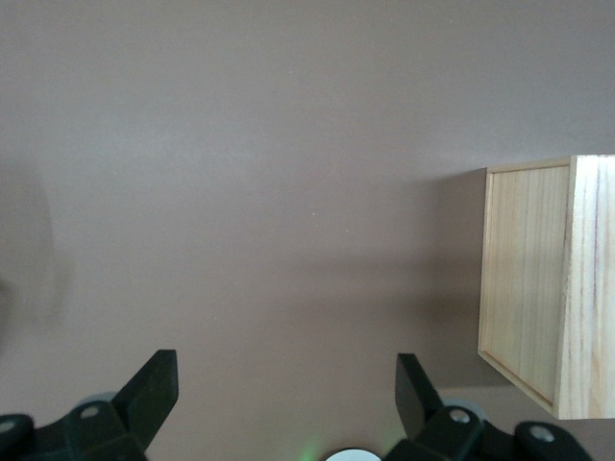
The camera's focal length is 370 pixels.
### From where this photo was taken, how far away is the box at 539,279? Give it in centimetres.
52.4

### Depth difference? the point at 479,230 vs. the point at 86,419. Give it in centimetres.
57.1

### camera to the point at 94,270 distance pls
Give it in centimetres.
64.5

